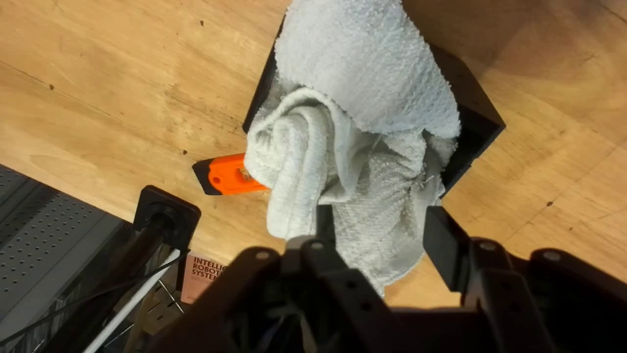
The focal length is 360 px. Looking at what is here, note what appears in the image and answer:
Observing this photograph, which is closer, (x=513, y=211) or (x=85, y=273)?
(x=513, y=211)

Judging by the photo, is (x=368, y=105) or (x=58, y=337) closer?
(x=368, y=105)

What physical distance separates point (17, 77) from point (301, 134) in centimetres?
38.5

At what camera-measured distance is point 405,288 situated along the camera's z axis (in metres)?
0.473

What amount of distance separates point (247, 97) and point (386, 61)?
0.720 feet

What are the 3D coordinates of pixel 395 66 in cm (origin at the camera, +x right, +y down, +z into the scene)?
(3.7, -5.2, 16.5)

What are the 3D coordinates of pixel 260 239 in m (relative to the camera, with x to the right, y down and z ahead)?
(-0.069, 0.077, 0.460)

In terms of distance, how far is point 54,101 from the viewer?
396 mm

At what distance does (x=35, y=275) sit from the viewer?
932mm

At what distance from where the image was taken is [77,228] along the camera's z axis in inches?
41.59

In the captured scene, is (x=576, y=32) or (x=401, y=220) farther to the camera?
(x=576, y=32)

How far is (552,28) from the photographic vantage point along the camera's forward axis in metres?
0.284

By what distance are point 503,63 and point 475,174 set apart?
0.111 meters

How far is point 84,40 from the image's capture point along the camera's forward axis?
0.352 metres

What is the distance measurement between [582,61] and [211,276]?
0.984 metres

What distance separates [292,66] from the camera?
176 millimetres

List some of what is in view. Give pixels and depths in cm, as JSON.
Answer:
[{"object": "towel", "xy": [365, 74], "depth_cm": 16.7}, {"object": "black box", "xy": [472, 124], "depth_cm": 20.4}]

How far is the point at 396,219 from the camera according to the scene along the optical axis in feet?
0.687
